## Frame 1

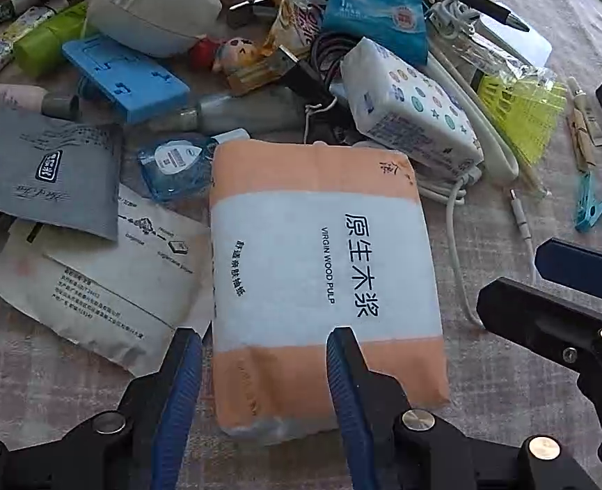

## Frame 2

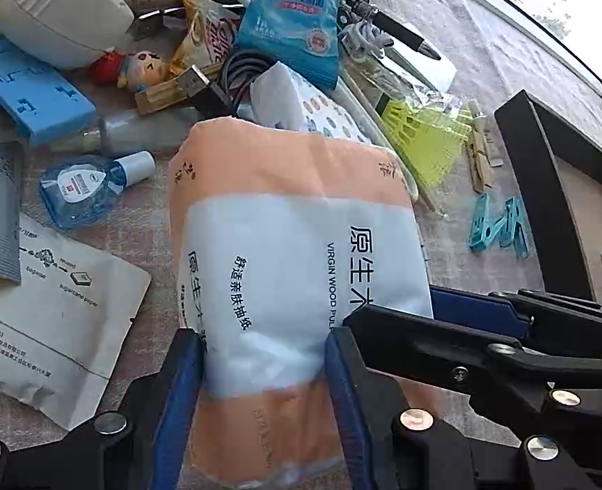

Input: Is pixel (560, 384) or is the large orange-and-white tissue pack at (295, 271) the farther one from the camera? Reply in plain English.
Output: Measured from the camera, the farther of pixel (560, 384) and the large orange-and-white tissue pack at (295, 271) is the large orange-and-white tissue pack at (295, 271).
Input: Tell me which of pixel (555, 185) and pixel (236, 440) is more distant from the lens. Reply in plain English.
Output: Of the two, pixel (555, 185) and pixel (236, 440), the farther is pixel (555, 185).
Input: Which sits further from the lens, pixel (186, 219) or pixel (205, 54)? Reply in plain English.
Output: Ranking pixel (205, 54) and pixel (186, 219) by depth, the farther comes out as pixel (205, 54).
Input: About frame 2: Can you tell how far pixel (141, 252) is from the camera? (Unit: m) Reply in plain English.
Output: The distance from the camera to pixel (141, 252) comes out to 0.181 m.
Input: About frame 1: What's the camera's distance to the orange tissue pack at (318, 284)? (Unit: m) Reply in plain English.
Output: The orange tissue pack at (318, 284) sits 0.142 m from the camera.
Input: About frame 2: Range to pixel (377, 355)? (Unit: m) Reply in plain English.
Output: Measured from the camera, pixel (377, 355) is 0.119 m away.
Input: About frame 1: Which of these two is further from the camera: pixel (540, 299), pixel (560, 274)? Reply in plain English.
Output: Between pixel (540, 299) and pixel (560, 274), the object deeper in the scene is pixel (560, 274).
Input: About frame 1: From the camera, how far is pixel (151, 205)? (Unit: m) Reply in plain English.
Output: Looking through the camera, pixel (151, 205) is about 0.181 m away.
